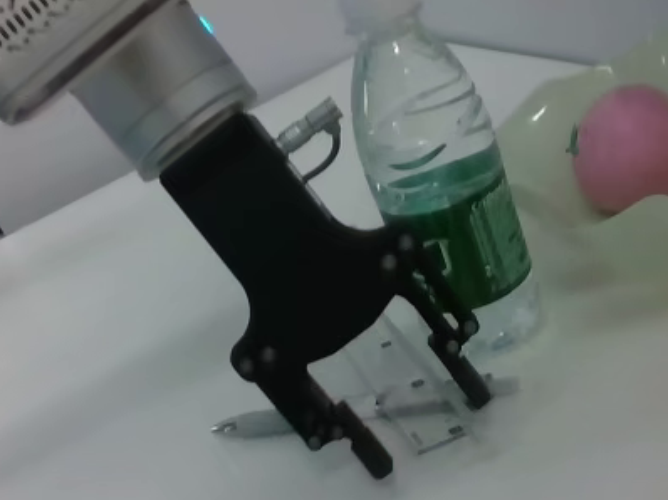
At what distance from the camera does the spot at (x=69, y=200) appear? 93cm.
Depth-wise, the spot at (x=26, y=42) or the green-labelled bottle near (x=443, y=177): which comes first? The spot at (x=26, y=42).
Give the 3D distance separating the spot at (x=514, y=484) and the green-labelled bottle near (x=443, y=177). 13cm.
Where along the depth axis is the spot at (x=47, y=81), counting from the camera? 32cm.
